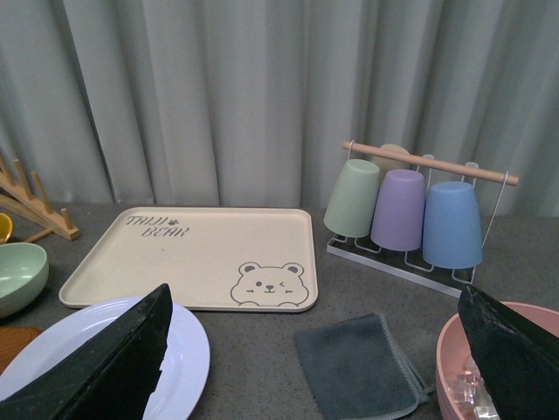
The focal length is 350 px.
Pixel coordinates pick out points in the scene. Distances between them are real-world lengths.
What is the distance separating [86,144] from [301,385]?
0.626m

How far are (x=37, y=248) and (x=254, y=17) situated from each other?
50.4cm

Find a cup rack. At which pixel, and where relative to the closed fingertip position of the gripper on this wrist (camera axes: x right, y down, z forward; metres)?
(426, 162), offset (0.215, -0.101, 0.426)

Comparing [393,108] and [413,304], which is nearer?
[413,304]

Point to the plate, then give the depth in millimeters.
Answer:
(188, 346), 409 millimeters

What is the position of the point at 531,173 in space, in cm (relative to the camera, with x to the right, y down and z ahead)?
(51.8, -8.4, 71.0)

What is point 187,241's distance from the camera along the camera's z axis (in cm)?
64.7

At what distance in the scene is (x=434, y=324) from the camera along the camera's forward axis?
47.5 centimetres

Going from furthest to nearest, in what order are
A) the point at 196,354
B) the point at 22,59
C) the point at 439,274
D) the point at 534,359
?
the point at 22,59 → the point at 439,274 → the point at 196,354 → the point at 534,359

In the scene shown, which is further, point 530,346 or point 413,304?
point 413,304

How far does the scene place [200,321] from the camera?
482mm

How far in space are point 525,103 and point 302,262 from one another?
0.509m

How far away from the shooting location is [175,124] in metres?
0.665

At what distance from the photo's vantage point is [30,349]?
1.285 feet

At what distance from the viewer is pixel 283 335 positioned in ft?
1.504

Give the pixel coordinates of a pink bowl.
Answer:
[463, 367]

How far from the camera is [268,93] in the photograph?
2.067 feet

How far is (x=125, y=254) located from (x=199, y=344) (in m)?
0.285

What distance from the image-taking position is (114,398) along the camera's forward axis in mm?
72

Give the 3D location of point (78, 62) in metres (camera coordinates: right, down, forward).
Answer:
(-0.377, -0.284, 0.644)
